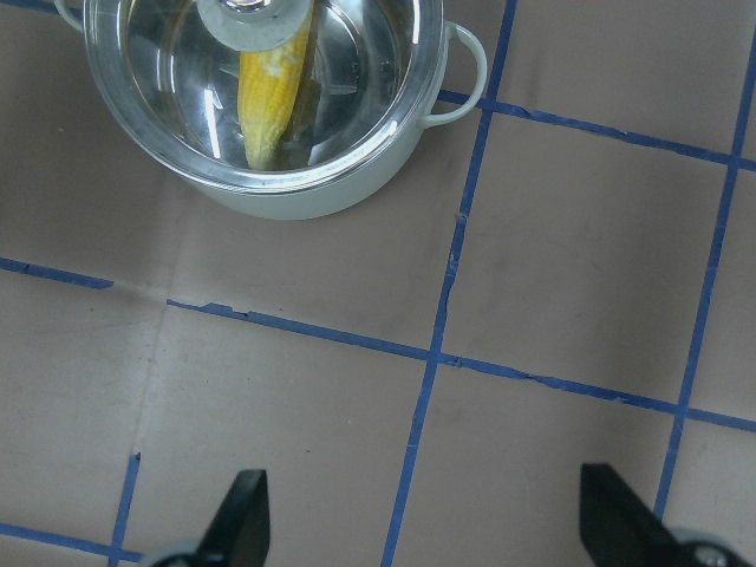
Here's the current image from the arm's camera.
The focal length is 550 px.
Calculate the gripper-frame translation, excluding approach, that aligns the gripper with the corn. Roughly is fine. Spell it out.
left by ten centimetres, then up by eighteen centimetres
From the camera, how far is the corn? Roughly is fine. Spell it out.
forty-one centimetres
